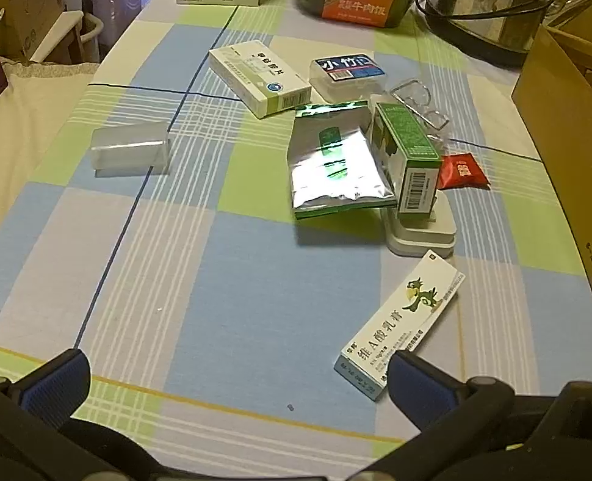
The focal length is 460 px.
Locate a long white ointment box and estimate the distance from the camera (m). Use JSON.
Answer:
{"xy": [401, 327], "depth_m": 0.317}

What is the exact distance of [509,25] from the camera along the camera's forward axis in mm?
598

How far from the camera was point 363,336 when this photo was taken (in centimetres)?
30.9

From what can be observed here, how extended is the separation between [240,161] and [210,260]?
122 mm

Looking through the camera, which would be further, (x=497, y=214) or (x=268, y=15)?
(x=268, y=15)

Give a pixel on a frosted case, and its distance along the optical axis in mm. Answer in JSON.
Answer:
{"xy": [130, 147], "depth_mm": 395}

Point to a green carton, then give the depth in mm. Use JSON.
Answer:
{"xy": [409, 150], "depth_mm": 340}

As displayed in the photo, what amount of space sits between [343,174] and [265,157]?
10.8 cm

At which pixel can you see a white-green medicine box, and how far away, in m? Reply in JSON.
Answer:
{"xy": [258, 77], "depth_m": 0.492}

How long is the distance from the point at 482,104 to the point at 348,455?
492 millimetres

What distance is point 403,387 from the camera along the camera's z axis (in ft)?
0.42

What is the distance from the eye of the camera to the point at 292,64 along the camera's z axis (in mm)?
561

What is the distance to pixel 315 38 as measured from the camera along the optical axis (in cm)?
61.3

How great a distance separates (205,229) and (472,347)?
0.24 meters

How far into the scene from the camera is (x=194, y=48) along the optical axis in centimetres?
56.0

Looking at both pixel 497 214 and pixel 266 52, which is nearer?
pixel 497 214

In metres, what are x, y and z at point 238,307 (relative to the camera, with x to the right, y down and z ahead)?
(-0.043, 0.050, 0.339)

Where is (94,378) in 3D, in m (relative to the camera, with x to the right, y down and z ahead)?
(-0.138, 0.097, 0.285)

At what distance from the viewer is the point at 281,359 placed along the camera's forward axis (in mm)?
318

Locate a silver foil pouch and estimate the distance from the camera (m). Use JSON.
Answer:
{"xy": [334, 168], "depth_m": 0.371}

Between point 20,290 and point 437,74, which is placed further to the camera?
point 437,74

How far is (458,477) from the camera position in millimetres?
60

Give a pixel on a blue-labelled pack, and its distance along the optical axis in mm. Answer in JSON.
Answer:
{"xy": [346, 74], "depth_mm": 510}
